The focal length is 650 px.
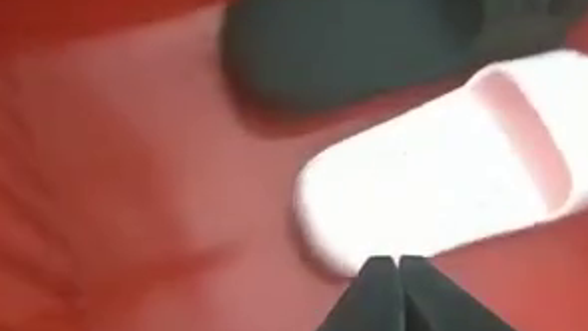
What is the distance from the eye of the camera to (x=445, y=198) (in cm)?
36.2

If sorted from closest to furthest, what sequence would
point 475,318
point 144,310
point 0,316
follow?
point 475,318 → point 0,316 → point 144,310

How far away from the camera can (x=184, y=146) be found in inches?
15.07

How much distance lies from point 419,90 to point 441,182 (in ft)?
0.228

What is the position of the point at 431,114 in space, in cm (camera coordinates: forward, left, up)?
(37.9, -8.2, 3.0)

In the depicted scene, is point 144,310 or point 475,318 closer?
point 475,318

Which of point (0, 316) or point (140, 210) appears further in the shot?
point (140, 210)

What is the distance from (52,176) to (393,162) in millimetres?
189

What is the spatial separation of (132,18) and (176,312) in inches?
7.02

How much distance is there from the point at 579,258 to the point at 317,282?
16.7cm

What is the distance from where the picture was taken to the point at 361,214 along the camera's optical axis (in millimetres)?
351

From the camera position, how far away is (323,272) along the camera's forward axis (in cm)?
36.8

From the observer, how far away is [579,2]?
1.342ft

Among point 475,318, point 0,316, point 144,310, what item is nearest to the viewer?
point 475,318

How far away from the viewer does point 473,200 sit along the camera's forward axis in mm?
363

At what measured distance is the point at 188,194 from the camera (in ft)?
1.225

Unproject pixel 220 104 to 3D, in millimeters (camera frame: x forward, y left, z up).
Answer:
(394, 43, 36)

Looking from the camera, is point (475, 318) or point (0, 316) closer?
point (475, 318)

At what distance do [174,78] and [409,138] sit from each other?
144mm

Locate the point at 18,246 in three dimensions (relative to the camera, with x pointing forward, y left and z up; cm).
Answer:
(26.9, 11.1, -3.3)

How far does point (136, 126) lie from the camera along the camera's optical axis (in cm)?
38.2

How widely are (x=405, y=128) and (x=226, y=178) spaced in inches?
4.26

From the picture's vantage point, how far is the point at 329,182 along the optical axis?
13.96 inches
